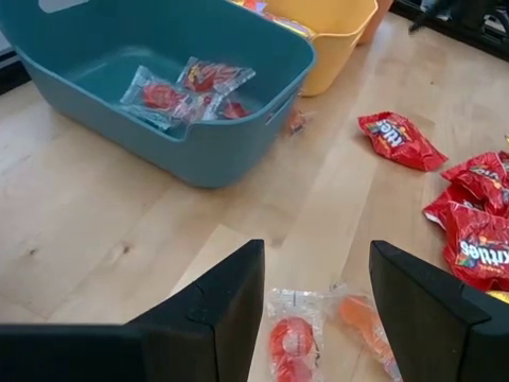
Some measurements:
(1) distance gripper fingertips→the red packet located at (401, 144)? I need it in millimetres. Reply in plain English.
Solution: The gap from the gripper tips to the red packet located at (401, 144) is around 251 mm.
(2) sideways and vertical correction to aim the gripper at the yellow bin located at (335, 17)? I need it in millimetres. Reply in plain English.
Solution: In the wrist camera view, aligning the jaws with the yellow bin located at (335, 17) takes a move of 40 mm to the right and 115 mm up.
(3) Is the gripper currently to the right of the teal bin located at (83, 44), so that it must move left? Return a boolean.
Solution: true
(4) What vertical jog, in the gripper frame, puts the fingertips in line with the teal bin located at (83, 44)? I need it in millimetres. Reply in plain English.
Solution: To line the gripper up with the teal bin located at (83, 44) in its own frame, it must move 78 mm up.
(5) How far does the TCP still need to travel forward to reach the level of the teal bin located at (83, 44)? I need it in millimetres. Reply in plain English.
Solution: Along the gripper's pointing direction, the teal bin located at (83, 44) lies ahead of the fingertips by 228 mm.
